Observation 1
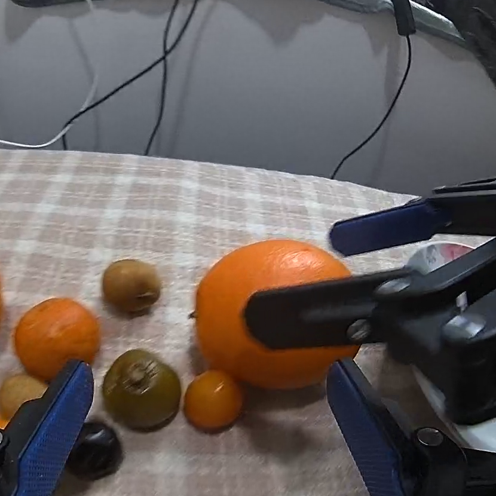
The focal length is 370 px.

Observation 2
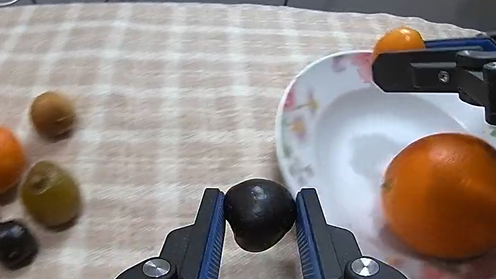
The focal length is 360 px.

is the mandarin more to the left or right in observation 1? left
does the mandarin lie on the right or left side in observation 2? right
